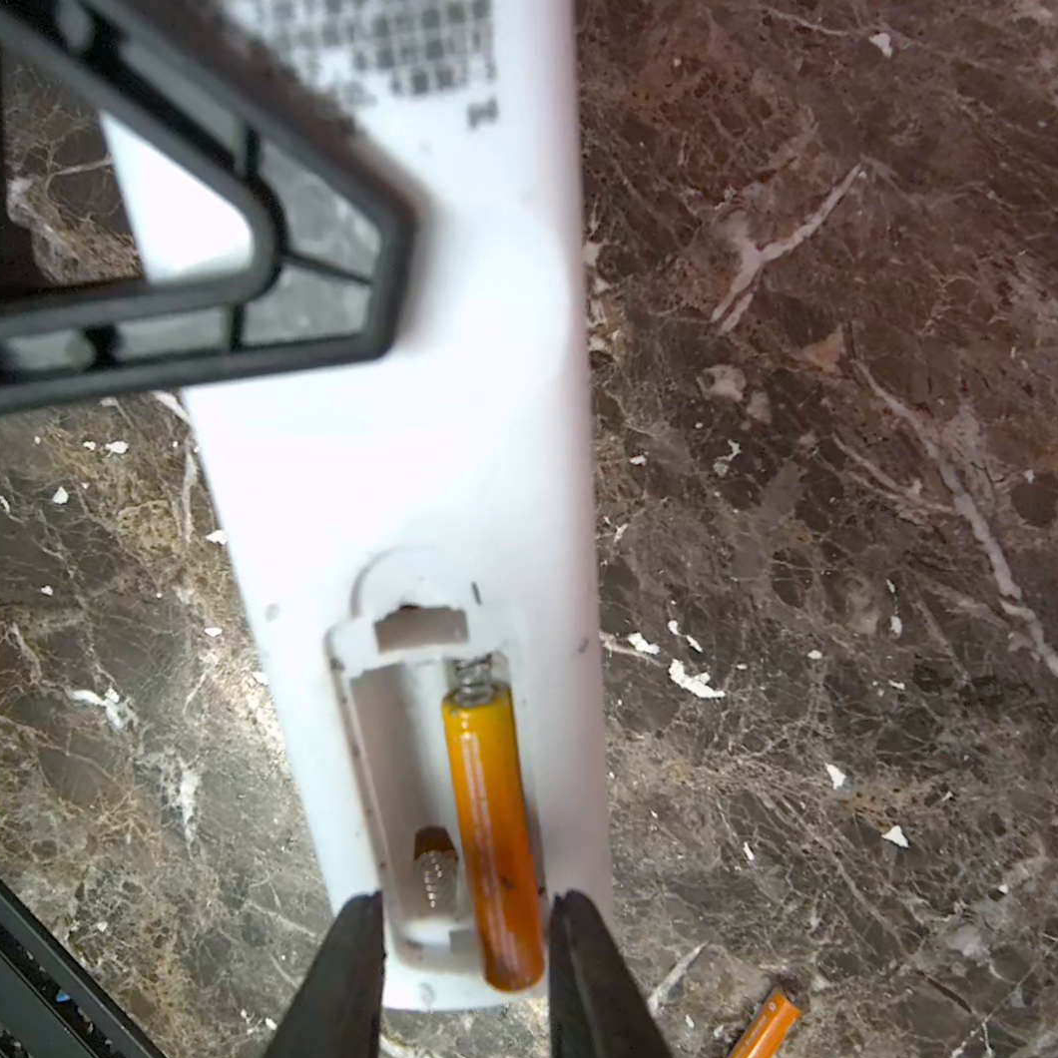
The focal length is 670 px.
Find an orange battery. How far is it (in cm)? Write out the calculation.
Location: (479, 716)
Opposite edges: (473, 679), (517, 990)
Apparent size = √((517 − 473)² + (990 − 679)²) = 314 px
Physical size ≈ 4.7 cm
Distance = focal length × physical size ÷ apparent size = 670 × 4.7 ÷ 314 = 10.0 cm
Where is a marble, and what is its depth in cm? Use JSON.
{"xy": [1011, 192], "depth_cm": 23.1}
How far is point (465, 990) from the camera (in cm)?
11.0
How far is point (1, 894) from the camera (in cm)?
28.1
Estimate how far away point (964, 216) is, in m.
0.233
